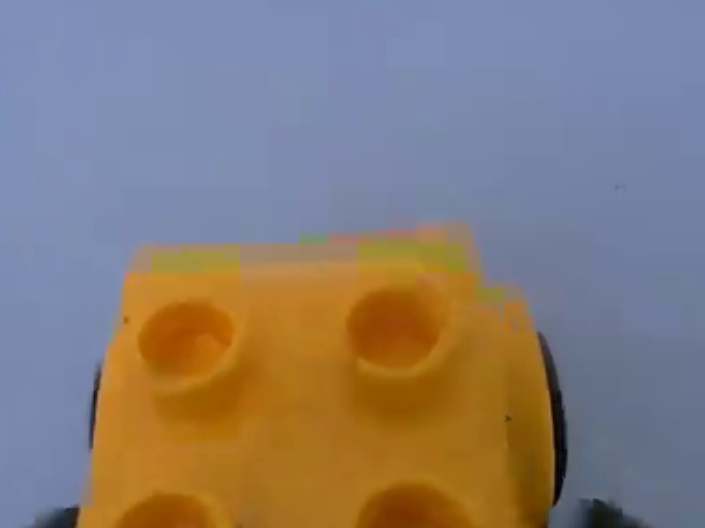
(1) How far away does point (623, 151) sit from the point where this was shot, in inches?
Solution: 5.8
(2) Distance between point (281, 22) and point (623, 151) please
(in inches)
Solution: 3.0
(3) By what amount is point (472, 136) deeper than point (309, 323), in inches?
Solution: 2.6
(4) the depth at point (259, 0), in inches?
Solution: 6.1
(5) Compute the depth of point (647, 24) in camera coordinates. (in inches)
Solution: 6.3
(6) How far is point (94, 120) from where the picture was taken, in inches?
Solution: 5.7
